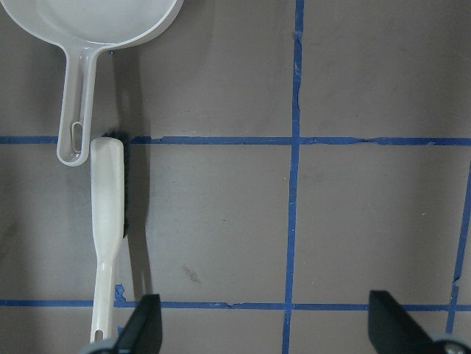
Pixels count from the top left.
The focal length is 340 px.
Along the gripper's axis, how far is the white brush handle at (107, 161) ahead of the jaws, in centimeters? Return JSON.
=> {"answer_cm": 25}
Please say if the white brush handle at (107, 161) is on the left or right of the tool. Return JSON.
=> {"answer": "left"}
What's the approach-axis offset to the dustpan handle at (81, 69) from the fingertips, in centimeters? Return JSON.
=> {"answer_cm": 23}
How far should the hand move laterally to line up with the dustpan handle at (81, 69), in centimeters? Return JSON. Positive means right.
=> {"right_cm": -18}
